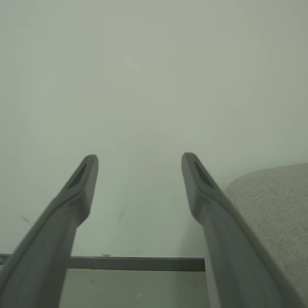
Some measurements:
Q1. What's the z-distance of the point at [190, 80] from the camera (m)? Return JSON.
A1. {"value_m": 0.330}

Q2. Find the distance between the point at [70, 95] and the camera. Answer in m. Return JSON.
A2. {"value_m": 0.347}

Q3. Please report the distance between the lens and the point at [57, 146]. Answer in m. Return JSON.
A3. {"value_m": 0.393}

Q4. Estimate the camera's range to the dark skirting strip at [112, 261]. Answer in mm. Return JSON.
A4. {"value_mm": 547}

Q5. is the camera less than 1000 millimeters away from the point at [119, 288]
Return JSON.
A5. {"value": true}

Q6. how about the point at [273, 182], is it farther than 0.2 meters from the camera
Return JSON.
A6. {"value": true}

